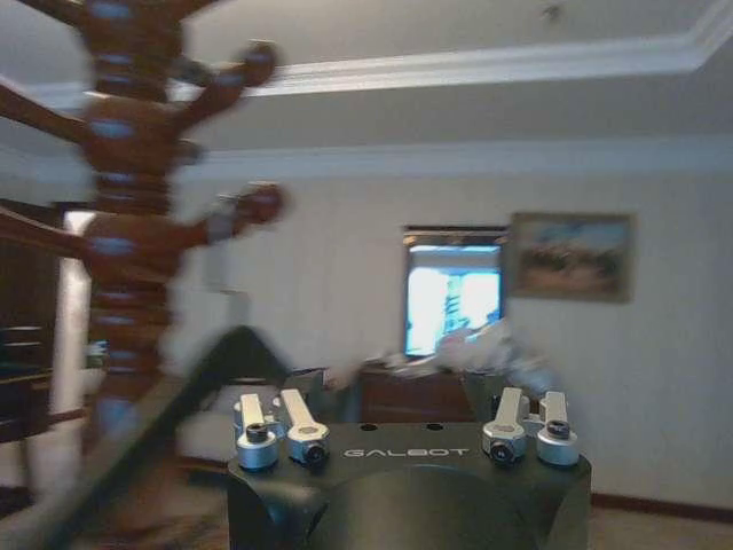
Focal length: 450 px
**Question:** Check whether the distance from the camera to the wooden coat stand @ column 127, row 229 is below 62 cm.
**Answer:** Yep

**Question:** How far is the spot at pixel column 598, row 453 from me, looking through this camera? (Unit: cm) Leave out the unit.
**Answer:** 304.7

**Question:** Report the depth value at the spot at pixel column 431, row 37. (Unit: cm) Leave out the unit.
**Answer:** 220.7

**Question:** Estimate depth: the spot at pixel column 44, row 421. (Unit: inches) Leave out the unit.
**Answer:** 158.9

